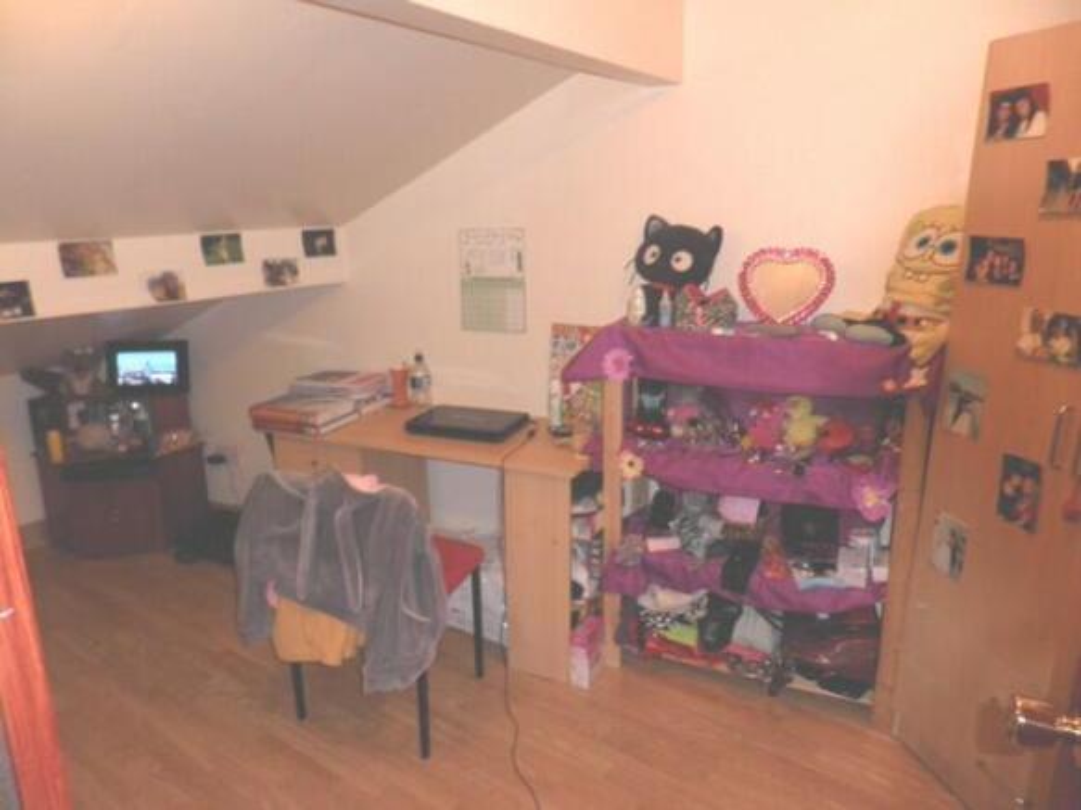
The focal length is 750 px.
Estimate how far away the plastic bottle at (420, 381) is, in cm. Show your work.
Edge pixels: (420, 351), (420, 404)
Physical size ~ 21.7 cm
Size in pixels = 404 - 351 = 53 px
Distance = focal length * physical size / size in pixels = 750 * 21.7 / 53 = 307.1 cm
